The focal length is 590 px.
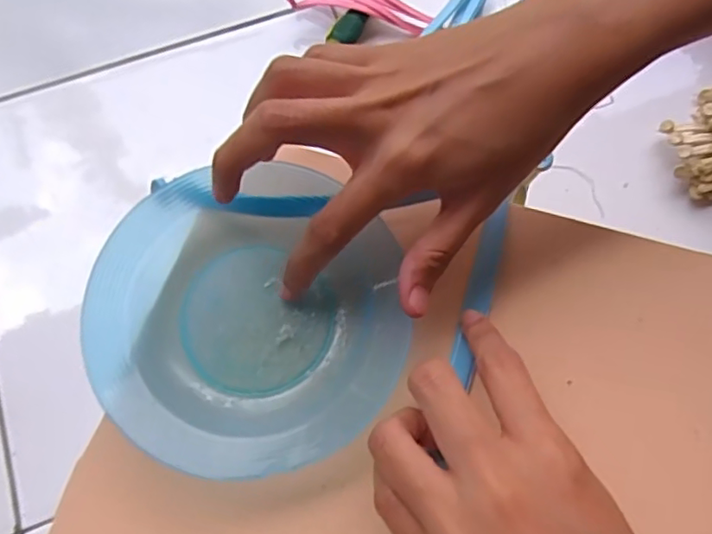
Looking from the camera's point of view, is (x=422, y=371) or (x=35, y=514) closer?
(x=422, y=371)

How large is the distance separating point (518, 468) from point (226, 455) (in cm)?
11.0

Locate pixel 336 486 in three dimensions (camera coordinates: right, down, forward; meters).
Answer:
(-0.008, 0.090, 0.243)

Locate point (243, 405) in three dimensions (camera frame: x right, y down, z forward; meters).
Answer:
(-0.047, 0.057, 0.245)

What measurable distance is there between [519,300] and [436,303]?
0.121ft

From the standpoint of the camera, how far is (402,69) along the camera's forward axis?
22.8 centimetres

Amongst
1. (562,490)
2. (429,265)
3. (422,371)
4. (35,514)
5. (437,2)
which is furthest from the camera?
(437,2)

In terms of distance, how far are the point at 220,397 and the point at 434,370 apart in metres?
0.095

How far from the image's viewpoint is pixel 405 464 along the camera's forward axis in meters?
0.199

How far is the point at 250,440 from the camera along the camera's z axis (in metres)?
0.234

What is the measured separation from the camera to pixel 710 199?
1.737ft

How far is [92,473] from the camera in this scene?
0.241 meters

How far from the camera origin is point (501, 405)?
8.13 inches

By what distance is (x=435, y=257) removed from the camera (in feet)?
0.755

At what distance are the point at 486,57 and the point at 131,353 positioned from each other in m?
0.182

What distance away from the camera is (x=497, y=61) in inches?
8.45

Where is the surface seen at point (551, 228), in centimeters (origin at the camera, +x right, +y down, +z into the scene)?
(9.1, -1.8, 27.2)

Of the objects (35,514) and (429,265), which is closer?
(429,265)

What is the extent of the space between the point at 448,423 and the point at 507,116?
11.0cm

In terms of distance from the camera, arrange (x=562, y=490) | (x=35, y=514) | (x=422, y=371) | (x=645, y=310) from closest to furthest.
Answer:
1. (x=562, y=490)
2. (x=422, y=371)
3. (x=645, y=310)
4. (x=35, y=514)

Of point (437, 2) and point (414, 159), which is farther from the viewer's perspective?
point (437, 2)

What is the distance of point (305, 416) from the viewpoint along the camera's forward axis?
238 mm

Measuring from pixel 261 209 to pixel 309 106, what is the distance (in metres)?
0.071
